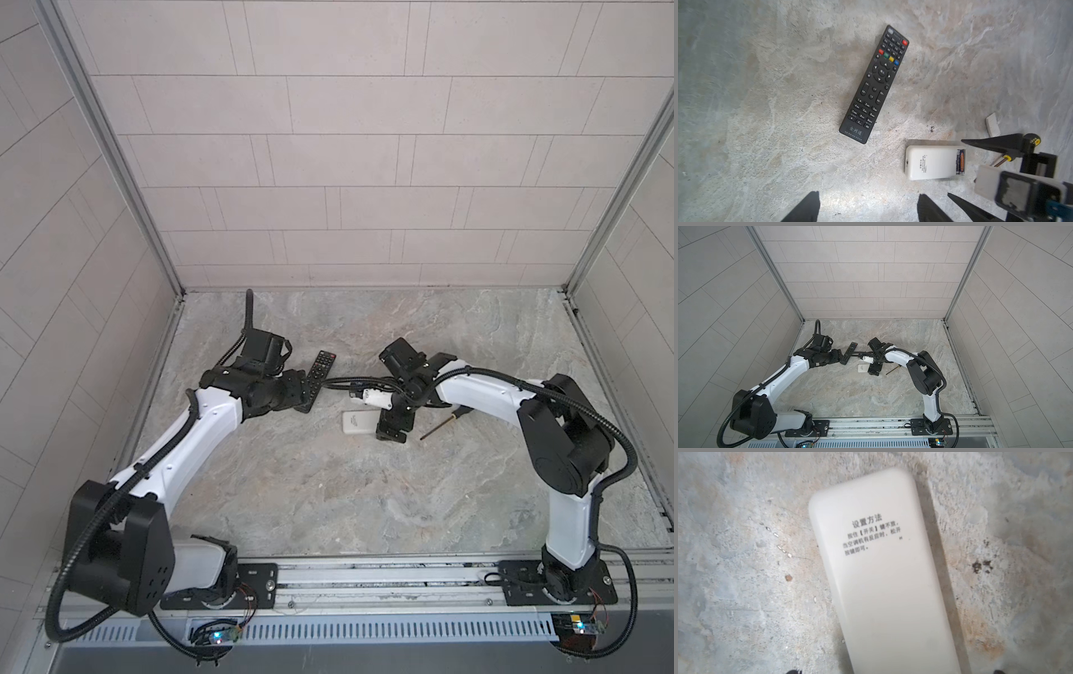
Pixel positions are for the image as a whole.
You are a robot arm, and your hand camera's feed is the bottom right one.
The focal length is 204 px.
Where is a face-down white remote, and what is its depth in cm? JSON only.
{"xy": [880, 591], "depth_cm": 10.1}
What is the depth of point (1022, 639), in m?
0.120
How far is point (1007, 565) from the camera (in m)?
0.116
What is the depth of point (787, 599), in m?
0.119
